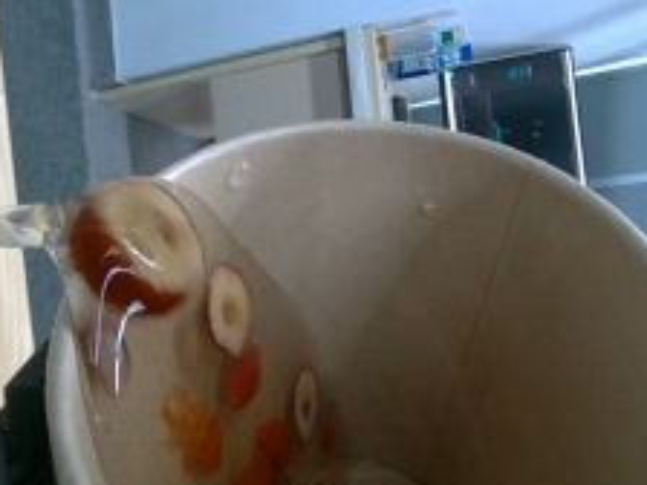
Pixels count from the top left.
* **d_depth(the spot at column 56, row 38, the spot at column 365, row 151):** 139.9cm
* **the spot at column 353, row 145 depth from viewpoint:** 10.6cm
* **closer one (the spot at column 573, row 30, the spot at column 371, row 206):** the spot at column 371, row 206
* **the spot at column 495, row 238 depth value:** 10.7cm
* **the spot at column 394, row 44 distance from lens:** 148.2cm
